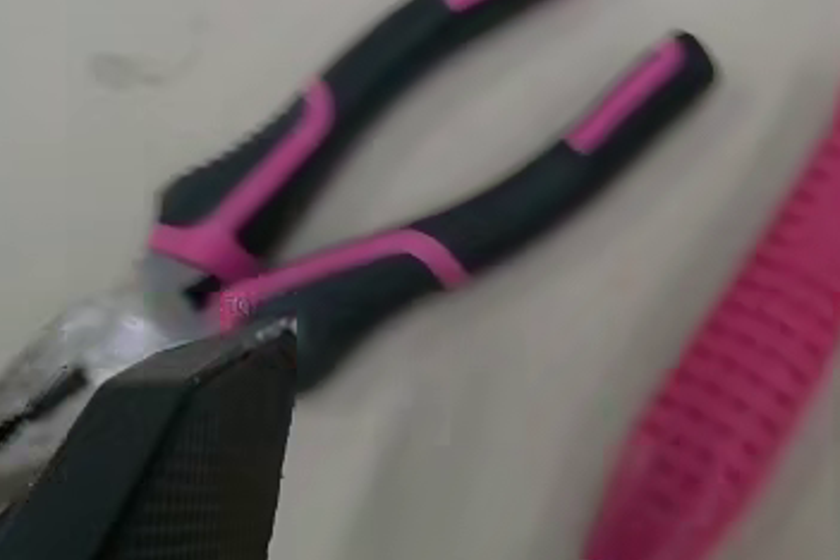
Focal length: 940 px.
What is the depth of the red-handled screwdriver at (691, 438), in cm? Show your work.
Actual span ~ 2.1 cm
Edges: (644, 409), (761, 480)
Apparent span = sqrt((761 - 644)**2 + (480 - 409)**2) = 137 px
Depth = focal length * actual span / apparent span = 940 * 2.1 / 137 = 14.4 cm
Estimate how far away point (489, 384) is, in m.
0.165
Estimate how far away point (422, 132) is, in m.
0.183
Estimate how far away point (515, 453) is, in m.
0.159
